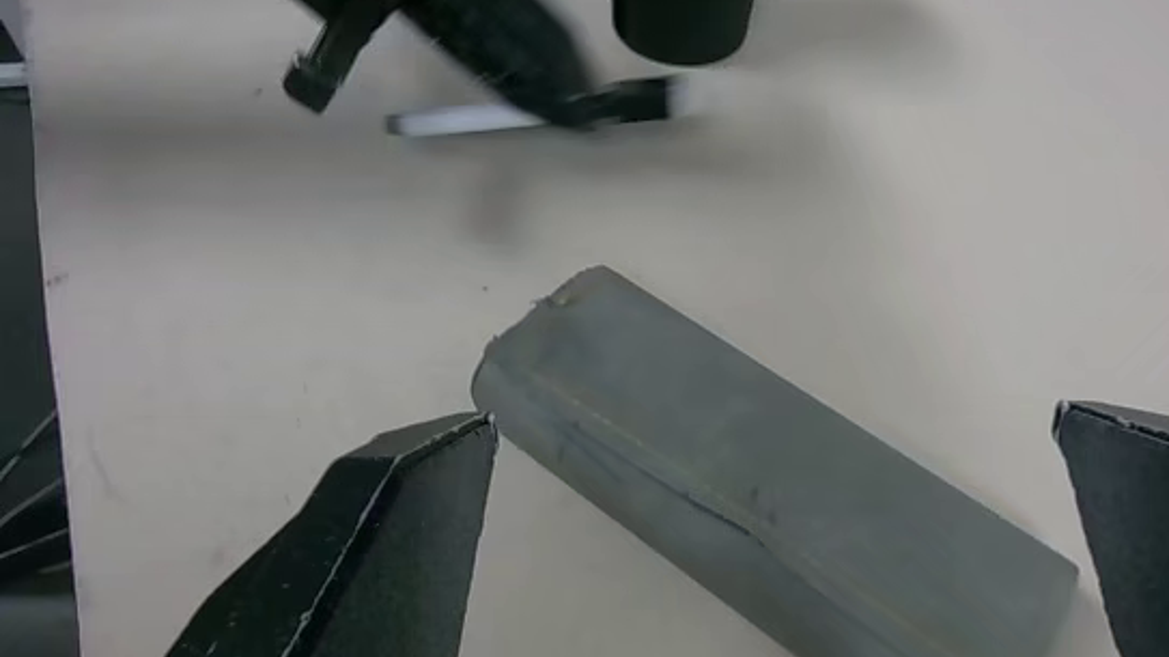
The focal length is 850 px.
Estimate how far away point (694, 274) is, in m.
0.271
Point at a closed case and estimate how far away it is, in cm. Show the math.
Location: (778, 511)
Edges: (713, 590), (837, 411)
Size in the image = √((837 − 713)² + (590 − 411)²) = 218 px
Actual size ≈ 5.6 cm
Distance from the camera = focal length × actual size ÷ size in the image = 850 × 5.6 ÷ 218 = 21.8 cm
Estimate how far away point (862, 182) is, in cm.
30.9
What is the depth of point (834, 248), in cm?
28.3
